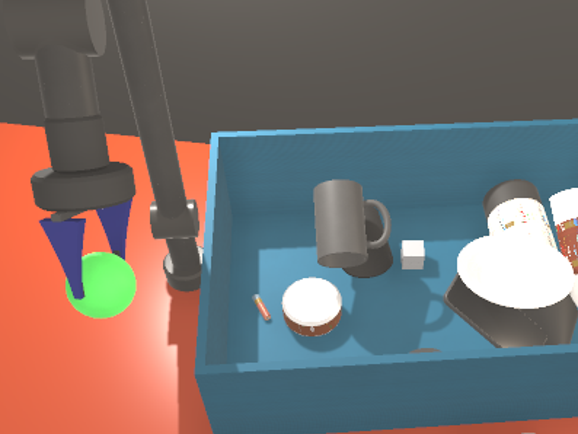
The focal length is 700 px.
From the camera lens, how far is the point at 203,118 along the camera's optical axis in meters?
1.521

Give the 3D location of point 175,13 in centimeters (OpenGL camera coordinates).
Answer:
(-20.4, 36.9, -134.5)

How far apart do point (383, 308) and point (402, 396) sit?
210 millimetres

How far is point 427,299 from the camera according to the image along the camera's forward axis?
3.365 feet

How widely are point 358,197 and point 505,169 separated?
272mm

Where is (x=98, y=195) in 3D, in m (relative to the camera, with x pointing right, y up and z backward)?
(-0.145, 0.015, -0.560)

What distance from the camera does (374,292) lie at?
3.412 ft

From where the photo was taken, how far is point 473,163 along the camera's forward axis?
1.080 metres

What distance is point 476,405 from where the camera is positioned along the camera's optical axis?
85.1 cm

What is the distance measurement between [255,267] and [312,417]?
0.294 metres

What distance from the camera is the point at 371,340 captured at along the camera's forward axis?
98.3 cm

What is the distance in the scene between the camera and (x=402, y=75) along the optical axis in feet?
4.393

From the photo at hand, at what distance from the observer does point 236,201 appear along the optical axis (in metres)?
1.135

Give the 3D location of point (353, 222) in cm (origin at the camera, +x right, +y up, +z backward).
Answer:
(8.8, -0.7, -95.6)

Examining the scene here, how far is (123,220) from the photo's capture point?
24.67 inches
